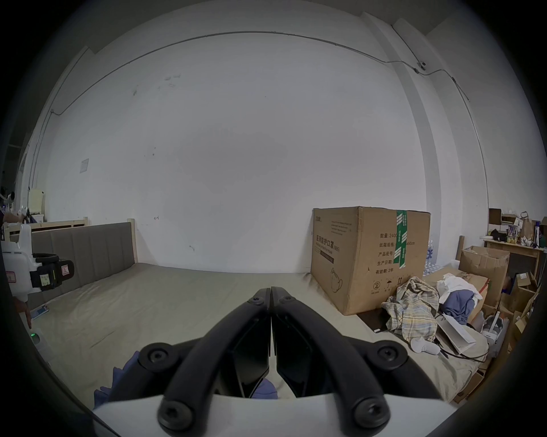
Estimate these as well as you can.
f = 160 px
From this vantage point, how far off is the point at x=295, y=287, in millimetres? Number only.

933

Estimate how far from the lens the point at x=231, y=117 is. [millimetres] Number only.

1101

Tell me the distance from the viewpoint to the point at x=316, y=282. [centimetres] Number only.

99.8

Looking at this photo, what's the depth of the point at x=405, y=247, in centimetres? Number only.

60.9

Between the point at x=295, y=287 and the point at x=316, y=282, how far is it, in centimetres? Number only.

17.0

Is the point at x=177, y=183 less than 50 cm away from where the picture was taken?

no

